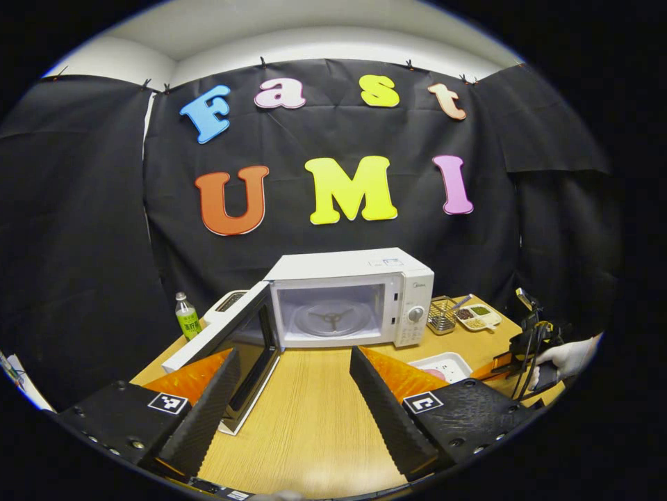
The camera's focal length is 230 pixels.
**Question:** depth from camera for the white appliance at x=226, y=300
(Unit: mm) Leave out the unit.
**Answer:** 551

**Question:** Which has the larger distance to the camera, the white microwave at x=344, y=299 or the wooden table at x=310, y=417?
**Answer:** white microwave

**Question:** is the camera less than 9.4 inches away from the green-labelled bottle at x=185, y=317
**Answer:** no

